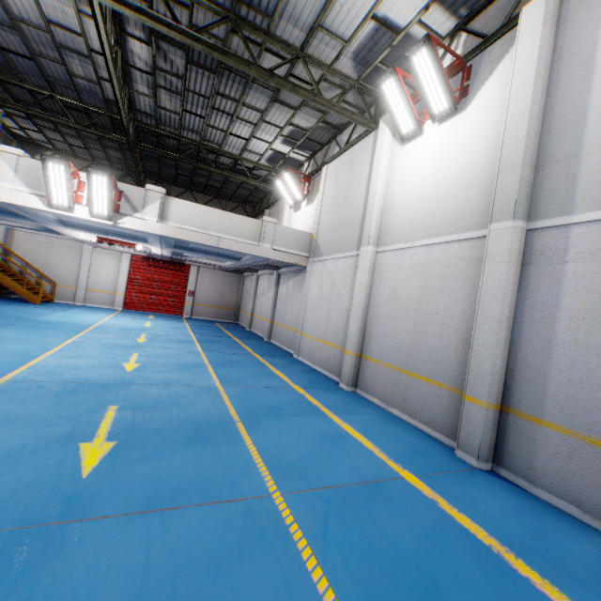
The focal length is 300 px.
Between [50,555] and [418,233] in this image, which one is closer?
[50,555]

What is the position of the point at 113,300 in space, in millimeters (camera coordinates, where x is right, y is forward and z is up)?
(-12401, 19891, 31)

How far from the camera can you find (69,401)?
505 centimetres

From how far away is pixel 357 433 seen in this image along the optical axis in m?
5.59

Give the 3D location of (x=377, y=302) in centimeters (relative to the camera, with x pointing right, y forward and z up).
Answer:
(210, 814, -6)

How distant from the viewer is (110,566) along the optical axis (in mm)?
2305

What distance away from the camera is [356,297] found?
8.69m

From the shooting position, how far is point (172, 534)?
2688 mm

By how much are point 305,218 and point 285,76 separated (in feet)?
18.7

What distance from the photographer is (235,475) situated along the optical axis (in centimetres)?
371

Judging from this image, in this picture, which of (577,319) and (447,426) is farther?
(447,426)

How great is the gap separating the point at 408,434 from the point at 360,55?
964cm

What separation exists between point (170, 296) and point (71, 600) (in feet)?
68.7

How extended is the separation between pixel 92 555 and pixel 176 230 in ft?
31.3

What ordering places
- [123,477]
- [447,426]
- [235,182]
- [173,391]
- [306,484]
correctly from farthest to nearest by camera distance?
[235,182] > [173,391] > [447,426] > [306,484] > [123,477]

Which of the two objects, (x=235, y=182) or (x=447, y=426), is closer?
(x=447, y=426)

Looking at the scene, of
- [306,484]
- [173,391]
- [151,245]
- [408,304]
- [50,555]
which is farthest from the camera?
[151,245]

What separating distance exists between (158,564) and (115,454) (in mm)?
1840

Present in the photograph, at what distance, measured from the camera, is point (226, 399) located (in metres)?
6.30

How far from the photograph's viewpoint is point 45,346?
8164 millimetres

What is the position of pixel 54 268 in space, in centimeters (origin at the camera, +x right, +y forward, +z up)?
(-1516, 1855, 200)

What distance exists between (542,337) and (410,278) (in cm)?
302

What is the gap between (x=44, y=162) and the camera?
8062 mm
